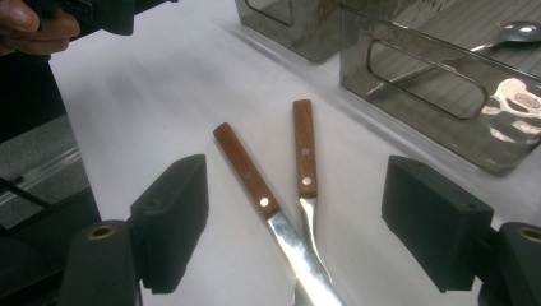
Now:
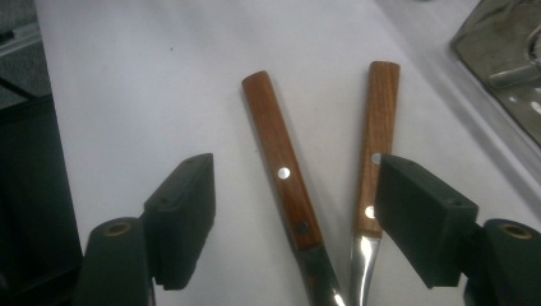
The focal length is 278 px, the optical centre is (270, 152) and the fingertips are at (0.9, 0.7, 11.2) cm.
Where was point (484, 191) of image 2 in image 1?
[382, 158]
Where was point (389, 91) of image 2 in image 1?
[306, 114]
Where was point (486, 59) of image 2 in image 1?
[362, 86]
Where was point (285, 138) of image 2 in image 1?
[246, 156]
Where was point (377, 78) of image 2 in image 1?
[296, 109]
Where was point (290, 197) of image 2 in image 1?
[253, 186]
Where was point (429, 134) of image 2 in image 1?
[339, 134]
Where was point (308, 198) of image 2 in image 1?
[266, 186]
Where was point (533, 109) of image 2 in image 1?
[400, 105]
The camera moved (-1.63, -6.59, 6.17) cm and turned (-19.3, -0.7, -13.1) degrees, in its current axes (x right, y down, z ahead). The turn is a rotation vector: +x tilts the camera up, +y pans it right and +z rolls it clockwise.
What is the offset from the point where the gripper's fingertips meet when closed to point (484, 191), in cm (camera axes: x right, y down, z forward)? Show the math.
In image 1: (382, 158)
Lens distortion: small
Without the rotation = (382, 158) rotated by (19.3, 0.7, 13.1) degrees = (397, 90)
Disparity in y = 90 - 191 = -101 px
Pixels from centre = 90 - 152 = -62 px
Depth = (focal length * move down - pixels from centre * move ahead) / disparity = (278 * (-6.59) - (-62) * 6.17) / (-101) = (-1832.02 - (-382.54)) / (-101) = -1449.48 / (-101) = 14.4 cm
Right of the camera = (x - centre x) * depth / focal length = (484 - 270) * 14.4 / 278 = 11.1 cm
Down from the camera = (y - centre y) * depth / focal length = (191 - 152) * 14.4 / 278 = 2.0 cm
From the fingertips = (right, down, depth) - fingertips = (11.1, 2.0, 14.4) - (0.9, 0.7, 11.2) = (10.2, 1.3, 3.2) cm
Between the fingers? no
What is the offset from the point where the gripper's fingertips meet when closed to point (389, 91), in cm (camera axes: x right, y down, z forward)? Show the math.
In image 1: (306, 114)
Lens distortion: small
Without the rotation = (306, 114) rotated by (19.3, 0.7, 13.1) degrees = (334, 22)
Disparity in y = 22 - 91 = -69 px
Pixels from centre = 22 - 152 = -130 px
Depth = (focal length * move down - pixels from centre * move ahead) / disparity = (278 * (-6.59) - (-130) * 6.17) / (-69) = (-1832.02 - (-802.1)) / (-69) = -1029.92 / (-69) = 14.9 cm
Right of the camera = (x - centre x) * depth / focal length = (389 - 270) * 14.9 / 278 = 6.4 cm
Down from the camera = (y - centre y) * depth / focal length = (91 - 152) * 14.9 / 278 = -3.3 cm
From the fingertips = (right, down, depth) - fingertips = (6.4, -3.3, 14.9) - (0.9, 0.7, 11.2) = (5.5, -4.0, 3.7) cm
Between the fingers? no
